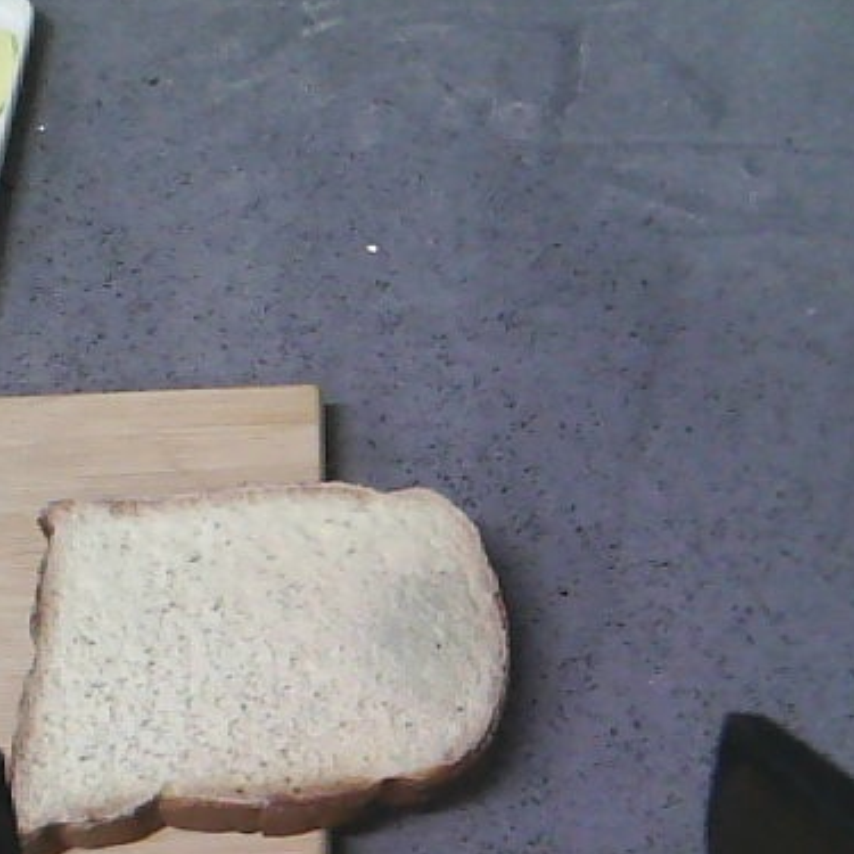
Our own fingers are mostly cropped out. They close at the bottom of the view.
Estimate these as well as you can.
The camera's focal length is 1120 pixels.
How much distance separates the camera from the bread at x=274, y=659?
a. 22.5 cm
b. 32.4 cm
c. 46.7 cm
b. 32.4 cm
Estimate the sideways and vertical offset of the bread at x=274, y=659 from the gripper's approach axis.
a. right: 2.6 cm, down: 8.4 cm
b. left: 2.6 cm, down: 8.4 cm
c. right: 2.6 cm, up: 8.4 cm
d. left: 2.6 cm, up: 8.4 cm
b. left: 2.6 cm, down: 8.4 cm
